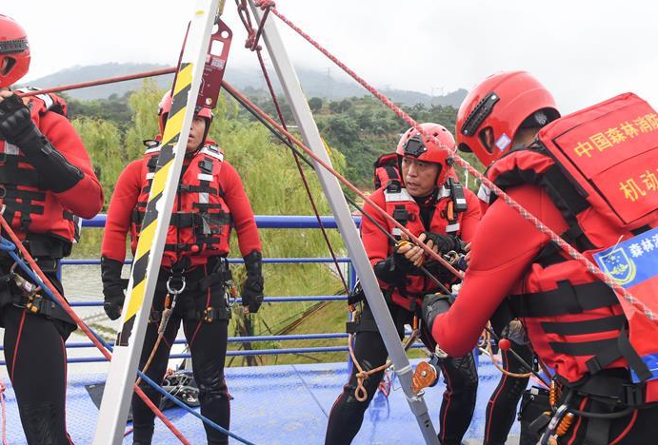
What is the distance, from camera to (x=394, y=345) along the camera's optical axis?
2.70m

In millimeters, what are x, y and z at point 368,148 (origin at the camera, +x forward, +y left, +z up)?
(28293, -1872, 3540)

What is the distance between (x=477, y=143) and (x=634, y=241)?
756 millimetres

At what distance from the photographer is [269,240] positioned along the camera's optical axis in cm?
1499

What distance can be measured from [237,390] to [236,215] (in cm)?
178

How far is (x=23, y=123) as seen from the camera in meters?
2.40

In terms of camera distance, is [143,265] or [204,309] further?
[204,309]

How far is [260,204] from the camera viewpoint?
14535 millimetres

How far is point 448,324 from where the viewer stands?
2.01 m

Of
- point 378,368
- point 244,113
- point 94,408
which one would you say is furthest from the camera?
point 244,113

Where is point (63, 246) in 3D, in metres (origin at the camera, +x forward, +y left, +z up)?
(2.72, 1.21, -0.11)

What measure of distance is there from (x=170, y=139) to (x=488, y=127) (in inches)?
46.0

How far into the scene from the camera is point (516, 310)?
6.38ft

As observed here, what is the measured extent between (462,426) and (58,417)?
7.11ft

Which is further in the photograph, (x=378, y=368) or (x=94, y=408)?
(x=94, y=408)

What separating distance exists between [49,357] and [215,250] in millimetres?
1156

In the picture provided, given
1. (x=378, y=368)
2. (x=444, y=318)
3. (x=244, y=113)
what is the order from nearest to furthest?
(x=444, y=318) < (x=378, y=368) < (x=244, y=113)

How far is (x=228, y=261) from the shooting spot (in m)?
3.80

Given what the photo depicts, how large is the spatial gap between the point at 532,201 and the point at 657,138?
0.44 meters

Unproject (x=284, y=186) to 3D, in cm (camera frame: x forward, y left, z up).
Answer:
(1478, 112, 89)

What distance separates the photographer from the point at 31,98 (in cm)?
261

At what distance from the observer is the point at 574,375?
1790 millimetres

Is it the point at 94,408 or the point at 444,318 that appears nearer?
the point at 444,318
